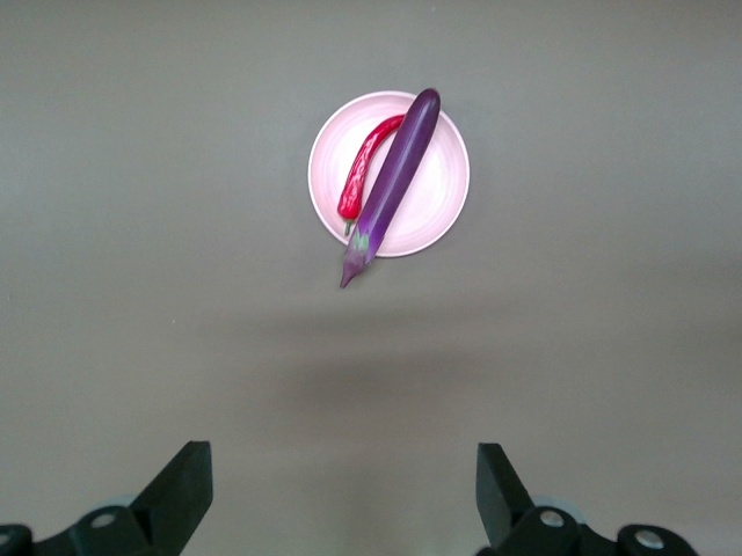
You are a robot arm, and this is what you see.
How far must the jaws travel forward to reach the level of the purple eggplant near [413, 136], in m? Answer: Close to 0.370 metres.
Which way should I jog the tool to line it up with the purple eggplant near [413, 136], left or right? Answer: I'd say right.
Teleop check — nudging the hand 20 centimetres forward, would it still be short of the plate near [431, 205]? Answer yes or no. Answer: Yes
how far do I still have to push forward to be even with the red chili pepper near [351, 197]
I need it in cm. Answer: Estimated 40.0 centimetres.
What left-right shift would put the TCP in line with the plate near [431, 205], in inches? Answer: Roughly 3.2 inches right for the plate near [431, 205].
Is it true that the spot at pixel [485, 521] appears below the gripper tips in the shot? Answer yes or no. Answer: Yes.
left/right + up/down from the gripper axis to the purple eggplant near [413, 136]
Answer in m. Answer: Move the gripper 0.054 metres right and 0.199 metres up.
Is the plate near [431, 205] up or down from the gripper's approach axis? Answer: For pointing at the plate near [431, 205], the required vertical shift in gripper coordinates is up.
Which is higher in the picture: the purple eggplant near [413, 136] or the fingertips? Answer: The purple eggplant near [413, 136] is higher in the picture.
